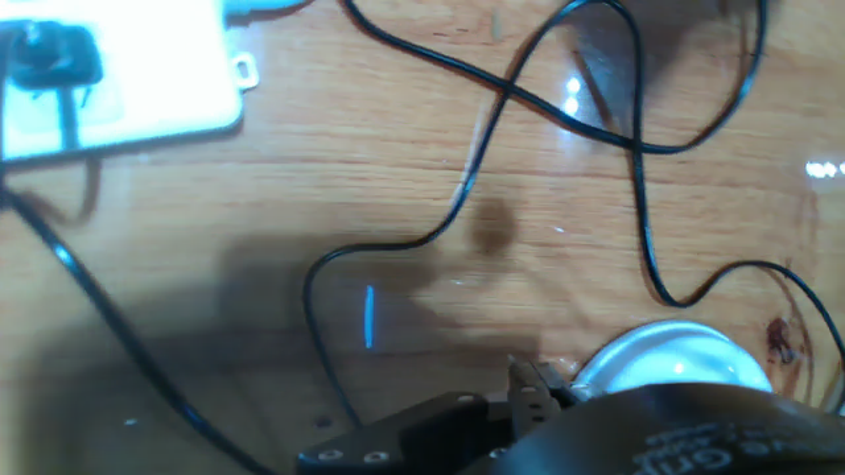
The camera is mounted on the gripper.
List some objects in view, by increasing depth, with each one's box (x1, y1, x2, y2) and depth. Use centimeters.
1. black plug: [9, 21, 103, 91], 19.3 cm
2. white power strip: [0, 0, 300, 161], 21.2 cm

